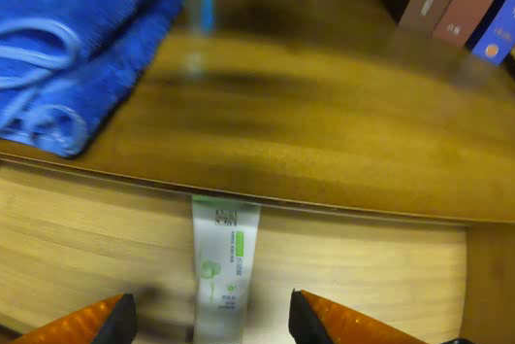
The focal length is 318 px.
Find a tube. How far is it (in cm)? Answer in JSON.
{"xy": [222, 273], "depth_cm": 19.7}
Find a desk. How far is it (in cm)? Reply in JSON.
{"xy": [325, 136], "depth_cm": 15.8}
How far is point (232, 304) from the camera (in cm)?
19.1
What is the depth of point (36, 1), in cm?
12.8
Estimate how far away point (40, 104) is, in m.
0.132
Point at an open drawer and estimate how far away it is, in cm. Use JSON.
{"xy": [54, 244], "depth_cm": 21.8}
